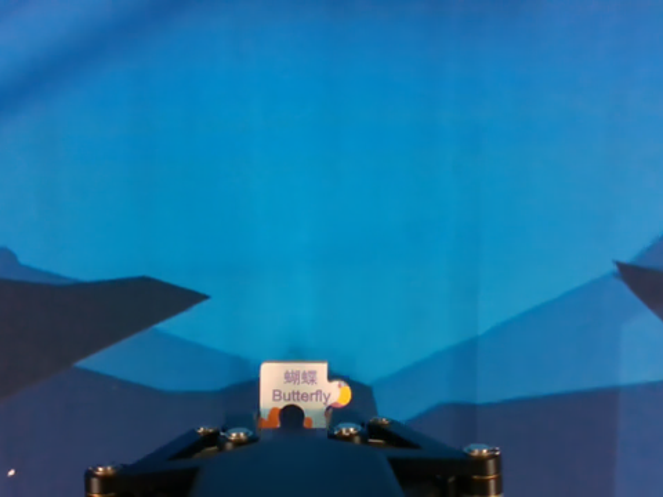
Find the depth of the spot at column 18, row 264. 260 mm
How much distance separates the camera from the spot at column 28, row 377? 270 mm
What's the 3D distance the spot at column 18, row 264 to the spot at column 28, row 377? 51 mm
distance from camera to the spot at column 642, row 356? 292 mm
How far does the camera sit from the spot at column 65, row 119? 251 mm
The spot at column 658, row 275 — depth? 284 mm
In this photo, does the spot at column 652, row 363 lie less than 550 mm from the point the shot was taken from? Yep
